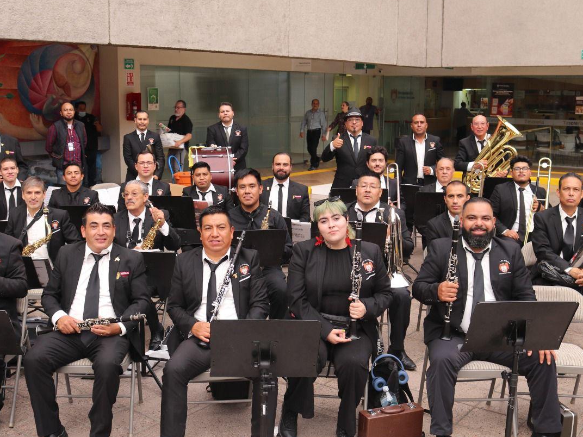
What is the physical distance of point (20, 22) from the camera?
26.9 feet

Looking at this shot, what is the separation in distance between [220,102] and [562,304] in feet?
41.7

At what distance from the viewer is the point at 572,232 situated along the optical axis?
6.48m

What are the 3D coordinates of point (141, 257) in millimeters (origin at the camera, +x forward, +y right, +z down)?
(5023, -1106, 287)

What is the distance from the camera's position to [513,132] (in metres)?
8.84

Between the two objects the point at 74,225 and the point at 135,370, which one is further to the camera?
the point at 74,225

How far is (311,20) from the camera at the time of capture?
12227 millimetres

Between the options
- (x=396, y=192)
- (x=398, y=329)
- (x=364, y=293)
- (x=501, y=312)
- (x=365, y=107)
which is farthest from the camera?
(x=365, y=107)

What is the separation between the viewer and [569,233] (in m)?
6.49

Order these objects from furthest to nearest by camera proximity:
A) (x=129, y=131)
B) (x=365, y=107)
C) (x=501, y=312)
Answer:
1. (x=365, y=107)
2. (x=129, y=131)
3. (x=501, y=312)

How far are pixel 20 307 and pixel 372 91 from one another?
670 inches

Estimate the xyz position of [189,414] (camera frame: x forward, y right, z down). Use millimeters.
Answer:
(5121, -769, 1483)

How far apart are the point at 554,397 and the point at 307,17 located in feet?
29.4

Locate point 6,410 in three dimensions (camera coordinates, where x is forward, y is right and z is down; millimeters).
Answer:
(5094, -2168, 1460)

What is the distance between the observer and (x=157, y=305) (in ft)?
22.9

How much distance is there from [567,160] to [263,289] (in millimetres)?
15922

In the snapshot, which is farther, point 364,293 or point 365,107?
point 365,107

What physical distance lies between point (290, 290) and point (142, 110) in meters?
10.2

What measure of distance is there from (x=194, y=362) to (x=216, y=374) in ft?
2.02

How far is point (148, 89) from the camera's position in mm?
14277

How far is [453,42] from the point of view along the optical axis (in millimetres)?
15283

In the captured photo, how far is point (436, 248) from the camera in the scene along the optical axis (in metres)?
5.02

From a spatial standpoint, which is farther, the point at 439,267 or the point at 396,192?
the point at 396,192
